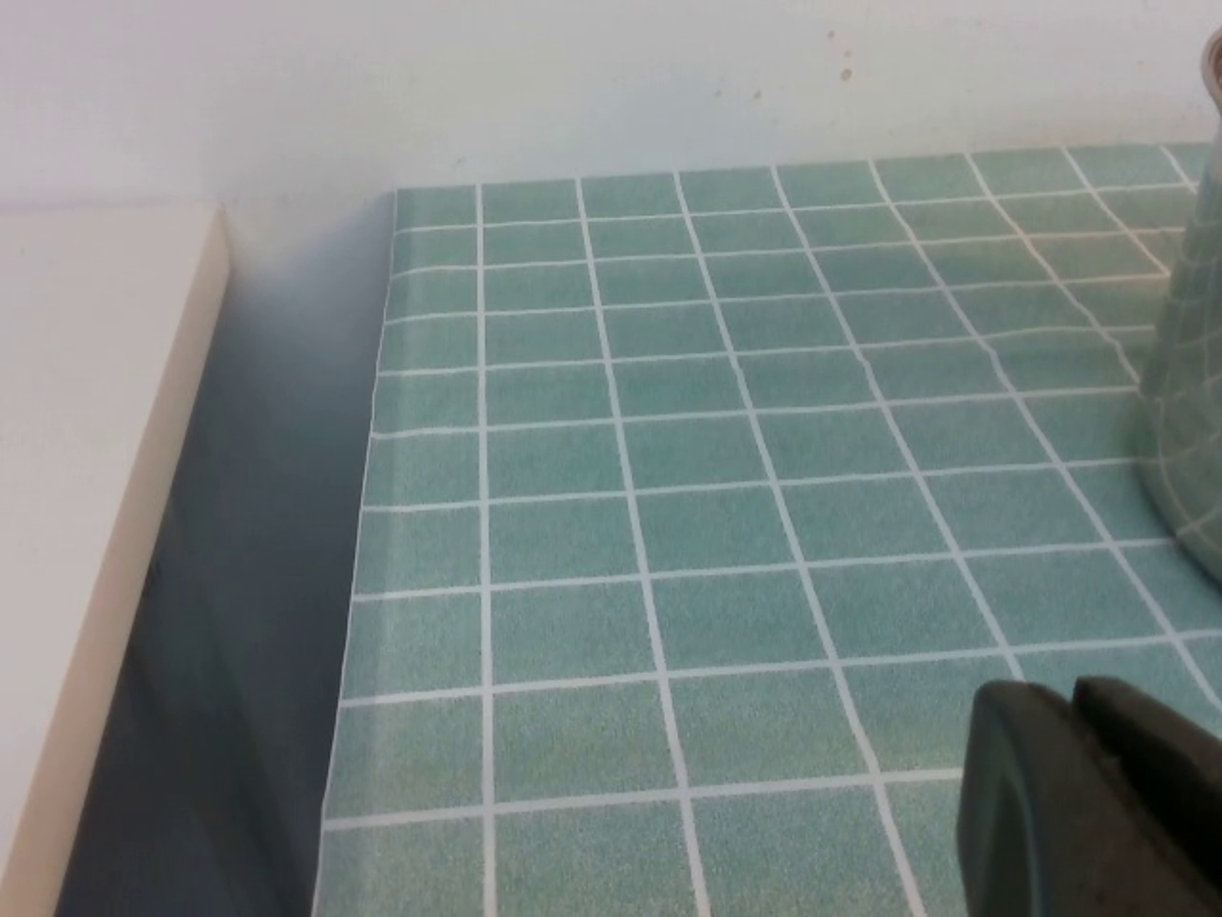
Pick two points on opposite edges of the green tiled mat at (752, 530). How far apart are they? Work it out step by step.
Physical span ≈ 26.1 cm
Edge pixels: (362, 532), (1162, 529)
Span in the image = √((1162 − 362)² + (532 − 529)²) = 800 px
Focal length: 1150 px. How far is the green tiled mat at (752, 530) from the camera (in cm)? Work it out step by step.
Distance = focal length × physical span ÷ span in the image = 1150 × 26.1 ÷ 800 = 37.5 cm
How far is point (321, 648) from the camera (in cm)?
78.2
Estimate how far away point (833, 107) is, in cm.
58.4
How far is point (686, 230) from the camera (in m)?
0.547
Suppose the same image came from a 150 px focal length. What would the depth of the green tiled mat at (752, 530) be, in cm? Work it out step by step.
Distance = focal length × physical span ÷ span in the image = 150 × 26.1 ÷ 800 = 4.9 cm
